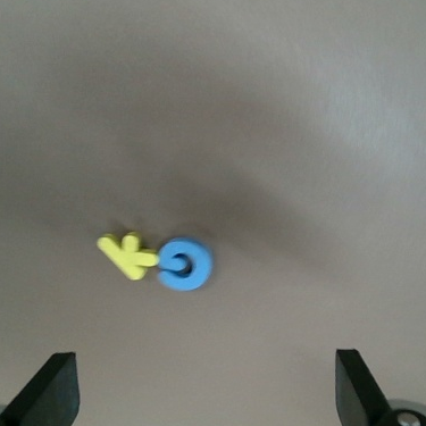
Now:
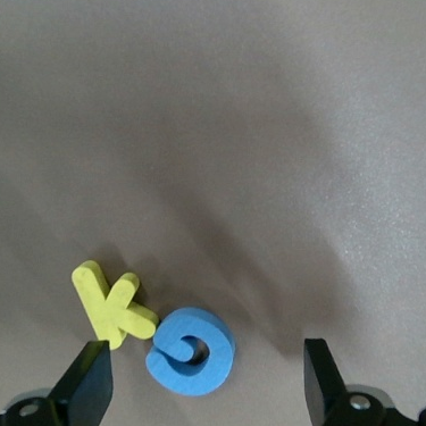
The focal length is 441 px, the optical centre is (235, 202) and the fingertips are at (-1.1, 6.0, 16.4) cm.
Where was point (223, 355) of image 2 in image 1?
[199, 258]
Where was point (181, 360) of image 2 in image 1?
[177, 270]
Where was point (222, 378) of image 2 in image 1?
[207, 274]
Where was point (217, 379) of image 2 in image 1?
[204, 275]
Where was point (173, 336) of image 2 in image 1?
[168, 257]
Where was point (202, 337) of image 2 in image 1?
[185, 252]
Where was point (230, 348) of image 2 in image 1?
[201, 252]
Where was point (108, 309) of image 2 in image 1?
[126, 256]
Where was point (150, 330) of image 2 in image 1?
[155, 259]
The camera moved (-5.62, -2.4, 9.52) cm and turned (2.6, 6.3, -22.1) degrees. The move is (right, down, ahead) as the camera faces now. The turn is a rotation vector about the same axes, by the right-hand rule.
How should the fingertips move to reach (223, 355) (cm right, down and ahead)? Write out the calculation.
In image 1: (199, 258)
Lens distortion: small
With the camera's turn undone = (199, 258) rotated by (-2.6, -6.3, 22.1) degrees = (127, 252)
Disparity in y = 252 - 355 = -103 px
Pixels from centre = 252 - 202 = 50 px
Depth = (focal length * move down - pixels from centre * move ahead) / disparity = (441 * (-2.4) - 50 * 9.52) / (-103) = (-1058.4 - 476) / (-103) = -1534.4 / (-103) = 14.9 cm
Right of the camera = (x - centre x) * depth / focal length = (223 - 235) * 14.9 / 441 = -0.4 cm
Down from the camera = (y - centre y) * depth / focal length = (355 - 202) * 14.9 / 441 = 5.2 cm
From the fingertips = (right, down, depth) - fingertips = (-0.4, 5.2, 14.9) - (-1.1, 6.0, 16.4) = (0.7, -0.8, -1.5) cm
Between the fingers? yes
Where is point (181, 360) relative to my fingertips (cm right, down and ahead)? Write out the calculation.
In image 1: (177, 270)
Lens distortion: small
With the camera's turn undone = (177, 270) rotated by (-2.6, -6.3, 22.1) degrees = (101, 255)
Disparity in y = 255 - 360 = -105 px
Pixels from centre = 255 - 202 = 53 px
Depth = (focal length * move down - pixels from centre * move ahead) / disparity = (441 * (-2.4) - 53 * 9.52) / (-105) = (-1058.4 - 504.56) / (-105) = -1562.96 / (-105) = 14.9 cm
Right of the camera = (x - centre x) * depth / focal length = (181 - 235) * 14.9 / 441 = -1.8 cm
Down from the camera = (y - centre y) * depth / focal length = (360 - 202) * 14.9 / 441 = 5.3 cm
From the fingertips = (right, down, depth) - fingertips = (-1.8, 5.3, 14.9) - (-1.1, 6.0, 16.4) = (-0.7, -0.7, -1.5) cm
Between the fingers? yes
